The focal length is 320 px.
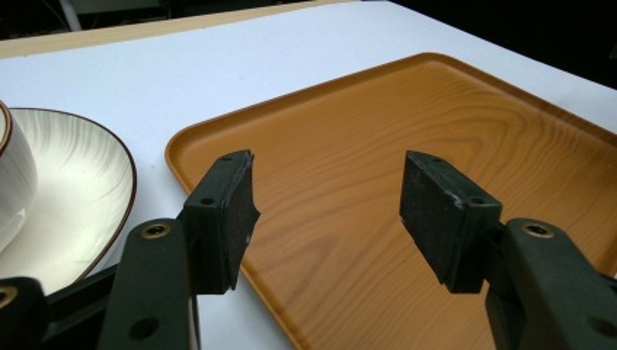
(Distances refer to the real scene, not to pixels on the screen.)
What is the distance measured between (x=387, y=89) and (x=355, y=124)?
86 millimetres

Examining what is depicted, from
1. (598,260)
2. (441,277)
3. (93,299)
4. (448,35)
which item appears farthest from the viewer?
(448,35)

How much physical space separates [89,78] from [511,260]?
363 mm

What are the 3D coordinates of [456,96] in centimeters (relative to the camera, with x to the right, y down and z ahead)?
(16.8, -8.9, 35.8)

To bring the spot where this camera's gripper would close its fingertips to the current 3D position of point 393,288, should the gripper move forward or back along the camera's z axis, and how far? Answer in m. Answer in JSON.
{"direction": "forward", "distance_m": 0.076}

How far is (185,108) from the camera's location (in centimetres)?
28.5

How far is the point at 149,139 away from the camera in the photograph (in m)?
0.25

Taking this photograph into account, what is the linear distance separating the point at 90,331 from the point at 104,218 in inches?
5.68

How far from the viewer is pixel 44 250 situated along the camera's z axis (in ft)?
0.56

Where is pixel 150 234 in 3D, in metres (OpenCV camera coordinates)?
(-0.036, 0.014, 0.072)

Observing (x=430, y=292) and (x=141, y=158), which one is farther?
(x=141, y=158)

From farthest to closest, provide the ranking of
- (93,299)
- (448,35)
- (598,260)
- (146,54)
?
(448,35) > (146,54) > (598,260) > (93,299)

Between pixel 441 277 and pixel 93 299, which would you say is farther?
pixel 441 277

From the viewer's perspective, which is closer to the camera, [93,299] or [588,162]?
[93,299]

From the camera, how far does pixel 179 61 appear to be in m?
0.34

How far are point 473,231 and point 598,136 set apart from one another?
36.8 cm

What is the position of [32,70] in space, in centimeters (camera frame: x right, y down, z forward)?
(-26.1, -9.9, 29.7)

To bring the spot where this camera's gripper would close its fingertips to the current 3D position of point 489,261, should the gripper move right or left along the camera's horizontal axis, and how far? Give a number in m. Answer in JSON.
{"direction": "right", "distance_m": 0.040}

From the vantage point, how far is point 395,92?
0.35m

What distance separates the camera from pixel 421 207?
0.323 ft

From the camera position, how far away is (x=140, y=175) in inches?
8.77

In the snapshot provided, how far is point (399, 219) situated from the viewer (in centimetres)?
22.1

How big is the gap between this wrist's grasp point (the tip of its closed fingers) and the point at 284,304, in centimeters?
9.7

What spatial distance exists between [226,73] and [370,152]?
0.588 ft

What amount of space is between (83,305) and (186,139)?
19.6 cm

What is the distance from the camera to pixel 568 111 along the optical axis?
34.8 centimetres

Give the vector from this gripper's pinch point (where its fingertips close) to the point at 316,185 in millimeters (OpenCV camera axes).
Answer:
(1, 13, 126)
